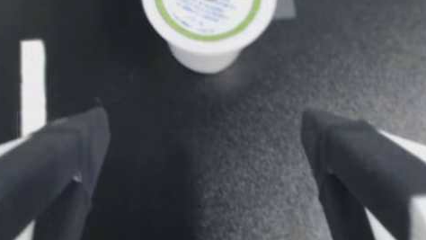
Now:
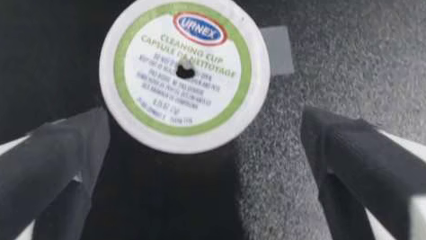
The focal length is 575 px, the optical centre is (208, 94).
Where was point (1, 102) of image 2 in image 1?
[55, 27]
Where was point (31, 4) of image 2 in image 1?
out of view
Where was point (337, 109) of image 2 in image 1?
[330, 41]
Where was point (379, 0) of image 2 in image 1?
out of view
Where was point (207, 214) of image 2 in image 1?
[222, 121]
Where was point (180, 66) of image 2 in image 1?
out of view
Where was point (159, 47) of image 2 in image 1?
out of view
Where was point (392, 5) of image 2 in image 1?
out of view
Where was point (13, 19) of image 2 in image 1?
out of view
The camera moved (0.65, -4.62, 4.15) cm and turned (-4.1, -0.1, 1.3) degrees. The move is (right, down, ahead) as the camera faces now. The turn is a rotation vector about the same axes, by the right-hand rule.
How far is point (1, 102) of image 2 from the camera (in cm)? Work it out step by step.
Same point in image 1: (55, 27)
Lens distortion: small
Corrected for the turn = (55, 27) rotated by (4.1, 0.1, -1.3) degrees = (52, -12)
Disparity in y = -12 - 102 = -114 px
Pixels from centre = -12 - 94 = -106 px
Depth = (focal length * move down - pixels from centre * move ahead) / disparity = (575 * (-4.62) - (-106) * 4.15) / (-114) = (-2656.5 - (-439.9)) / (-114) = -2216.6 / (-114) = 19.4 cm
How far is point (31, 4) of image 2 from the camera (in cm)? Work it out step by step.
Same point in image 1: out of view, so can't triangulate
Estimated depth ≈ 20.1 cm
